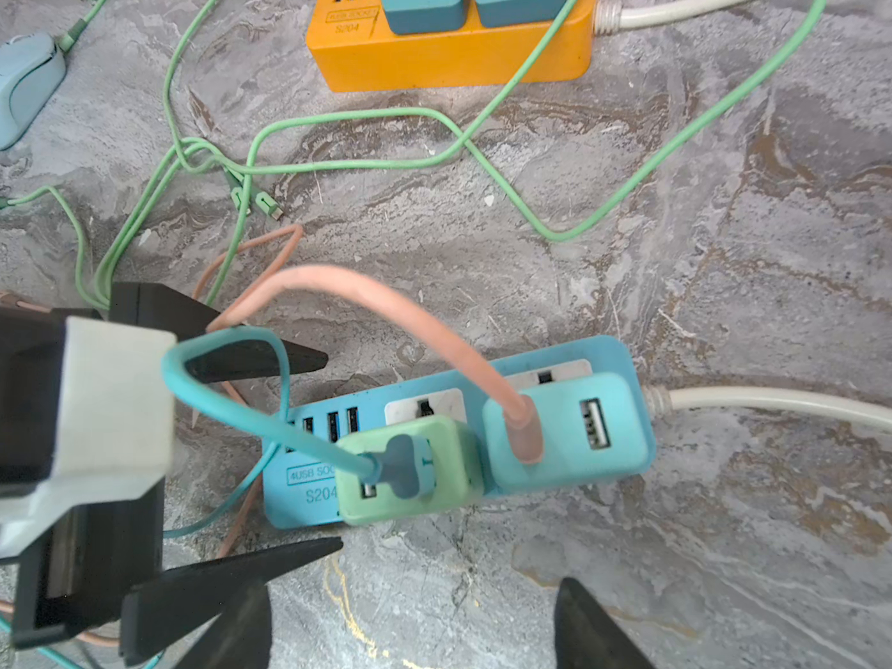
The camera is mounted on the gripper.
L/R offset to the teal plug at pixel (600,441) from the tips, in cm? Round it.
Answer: 5 centimeters right.
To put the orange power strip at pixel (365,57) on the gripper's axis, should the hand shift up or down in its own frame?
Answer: Up.
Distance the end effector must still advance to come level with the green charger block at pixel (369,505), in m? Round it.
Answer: 0.04 meters.
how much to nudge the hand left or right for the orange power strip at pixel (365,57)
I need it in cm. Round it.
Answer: 3 centimeters left.
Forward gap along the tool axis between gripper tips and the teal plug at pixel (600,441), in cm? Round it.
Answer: 4 centimeters.
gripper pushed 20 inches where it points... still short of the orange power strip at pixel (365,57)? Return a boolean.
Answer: False
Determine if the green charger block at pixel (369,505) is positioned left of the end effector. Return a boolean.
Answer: True
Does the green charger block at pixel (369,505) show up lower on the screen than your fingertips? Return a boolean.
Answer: False.
